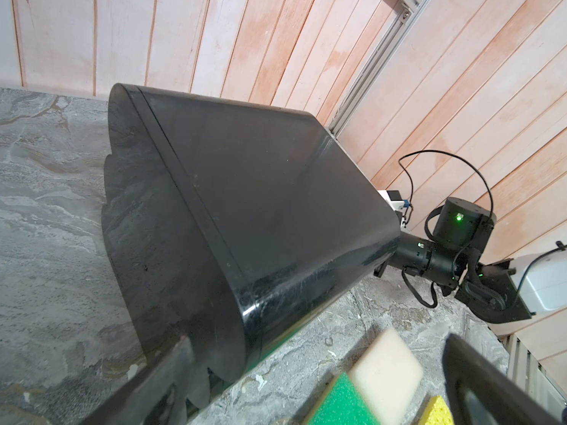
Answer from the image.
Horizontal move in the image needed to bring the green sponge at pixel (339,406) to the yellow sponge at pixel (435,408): right.
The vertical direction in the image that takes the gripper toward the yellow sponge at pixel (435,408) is down.
